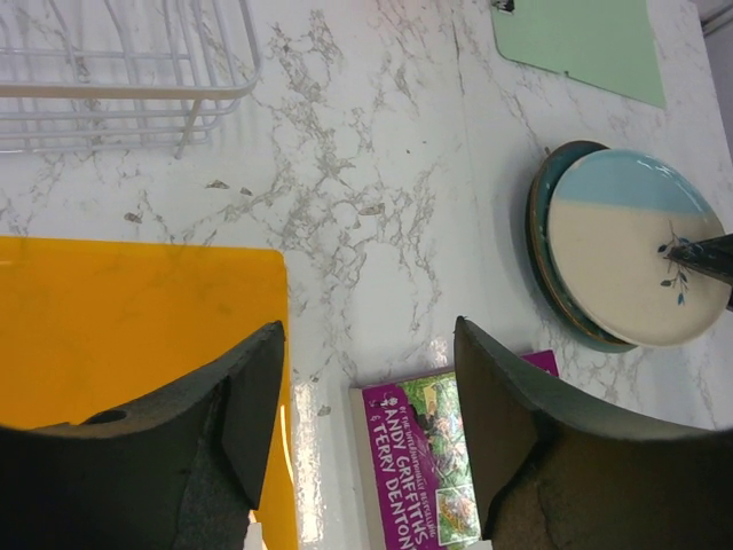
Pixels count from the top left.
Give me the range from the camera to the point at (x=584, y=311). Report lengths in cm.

40.9

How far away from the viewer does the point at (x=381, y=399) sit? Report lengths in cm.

32.7

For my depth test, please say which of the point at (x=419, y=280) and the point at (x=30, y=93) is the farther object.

point at (x=419, y=280)

